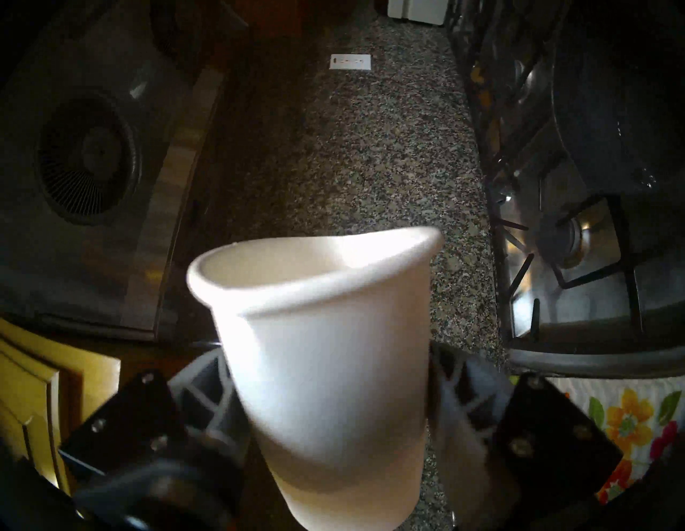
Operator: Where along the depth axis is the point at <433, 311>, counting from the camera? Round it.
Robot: 46 cm from the camera.
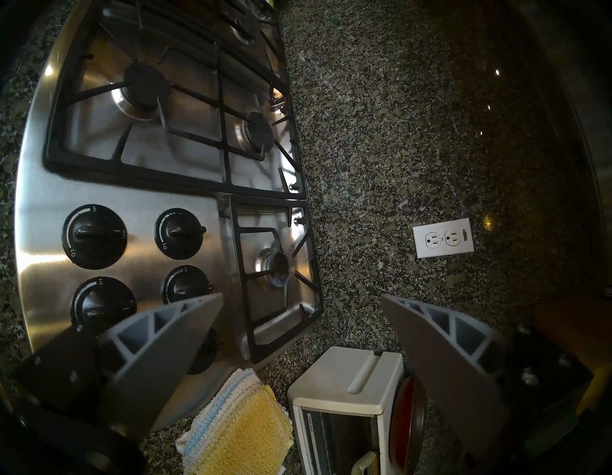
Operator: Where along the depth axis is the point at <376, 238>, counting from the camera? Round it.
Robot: 54 cm from the camera.
